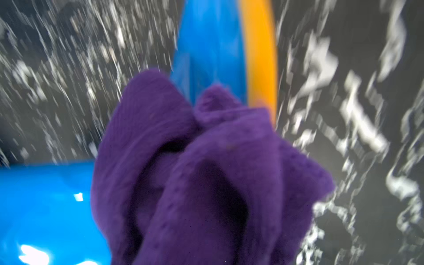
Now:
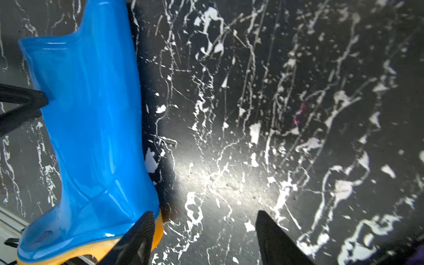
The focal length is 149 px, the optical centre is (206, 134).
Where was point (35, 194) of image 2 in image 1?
out of view
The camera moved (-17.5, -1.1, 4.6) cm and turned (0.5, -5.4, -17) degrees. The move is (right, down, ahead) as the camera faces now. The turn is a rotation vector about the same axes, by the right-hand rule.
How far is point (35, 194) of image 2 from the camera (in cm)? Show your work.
Match in image 1: out of view, so can't triangulate
Depth by eye ≈ 30.5 cm
